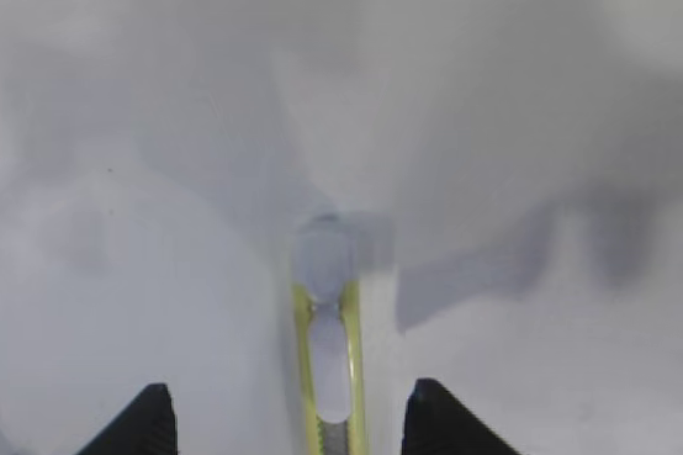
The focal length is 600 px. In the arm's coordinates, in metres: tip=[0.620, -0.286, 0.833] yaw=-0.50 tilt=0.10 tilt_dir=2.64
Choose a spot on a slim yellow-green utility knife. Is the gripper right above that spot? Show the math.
Slim yellow-green utility knife: at (326, 265)
Where the gripper would land: (292, 340)
Error right in the image: about 0.008 m
Error up in the image: about 0.019 m
Image right, in the arm's axes = (cos(yaw), sin(yaw)) = (cos(-0.50), sin(-0.50)) = (0.878, -0.479)
Image up, in the arm's axes = (-sin(yaw), cos(yaw)) = (0.479, 0.878)
Move = error right * image right + error up * image up = 0.008 * (0.878, -0.479) + 0.019 * (0.479, 0.878) = (0.016, 0.013) m
New position = tip + move = (0.620, -0.286) + (0.016, 0.013) = (0.636, -0.273) m
Length of the move = sqrt(0.016^2 + 0.013^2) = 0.021 m
Lined up (within 0.02 m)? 0.021 >= 0.02, so no
